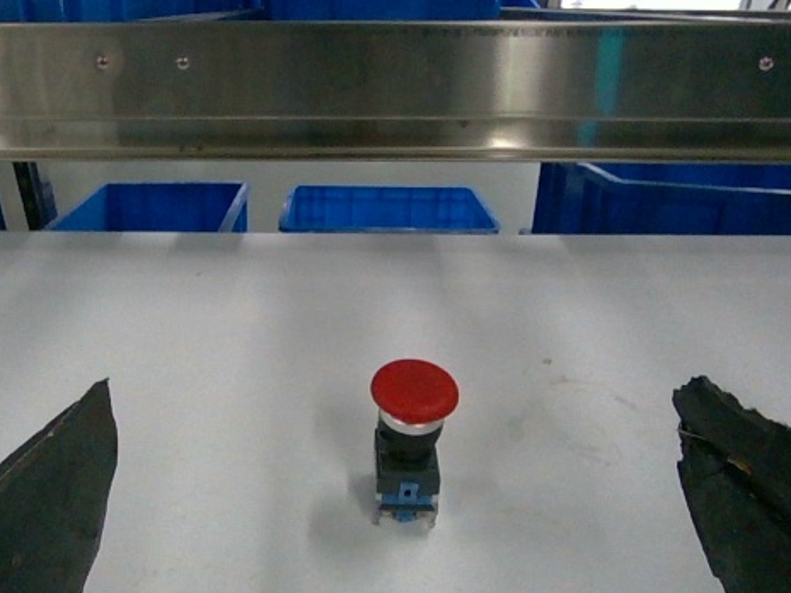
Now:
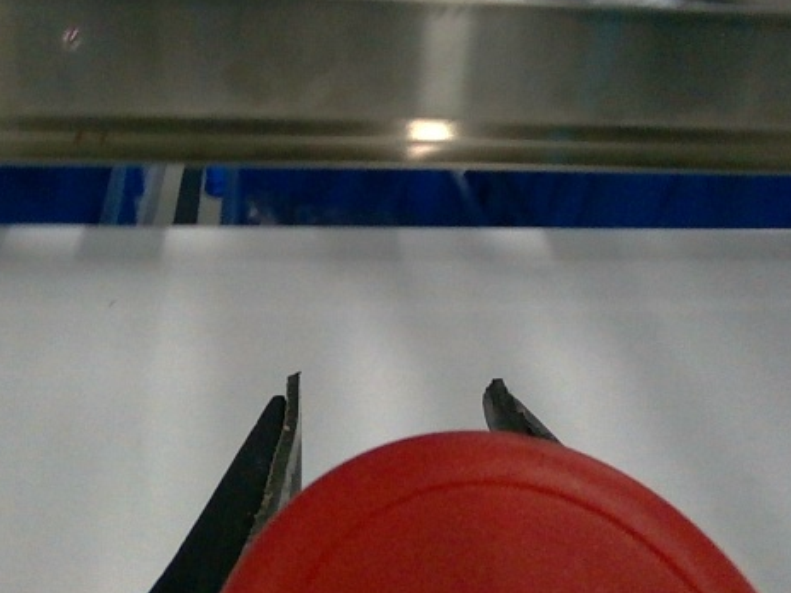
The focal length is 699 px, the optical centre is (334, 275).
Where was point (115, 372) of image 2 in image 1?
[198, 314]
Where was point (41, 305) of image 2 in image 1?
[144, 276]
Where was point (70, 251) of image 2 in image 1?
[167, 245]
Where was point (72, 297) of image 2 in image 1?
[168, 272]
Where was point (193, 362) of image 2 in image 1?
[260, 309]
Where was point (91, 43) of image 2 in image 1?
[197, 65]
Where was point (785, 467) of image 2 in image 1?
[777, 386]
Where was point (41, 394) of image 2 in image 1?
[141, 326]
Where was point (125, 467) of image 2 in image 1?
[203, 368]
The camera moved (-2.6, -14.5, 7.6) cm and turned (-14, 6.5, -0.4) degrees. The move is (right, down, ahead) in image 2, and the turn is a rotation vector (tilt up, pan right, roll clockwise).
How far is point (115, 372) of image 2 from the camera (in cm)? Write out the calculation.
Same point in image 1: (198, 314)
Lens distortion: small
Corrected for the turn = (198, 314) rotated by (14, -6.5, 0.4) degrees = (110, 139)
Disparity in y = 139 - 372 = -233 px
Pixels from centre = 139 - 275 = -136 px
Depth = (focal length * move down - pixels from centre * move ahead) / disparity = (699 * (-14.5) - (-136) * 7.6) / (-233) = (-10135.5 - (-1033.6)) / (-233) = -9101.9 / (-233) = 39.1 cm
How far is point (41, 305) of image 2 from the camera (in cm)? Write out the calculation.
Same point in image 1: (144, 276)
Lens distortion: small
Corrected for the turn = (144, 276) rotated by (14, -6.5, 0.4) degrees = (48, 96)
Disparity in y = 96 - 305 = -209 px
Pixels from centre = 96 - 275 = -179 px
Depth = (focal length * move down - pixels from centre * move ahead) / disparity = (699 * (-14.5) - (-179) * 7.6) / (-209) = (-10135.5 - (-1360.4)) / (-209) = -8775.1 / (-209) = 42.0 cm
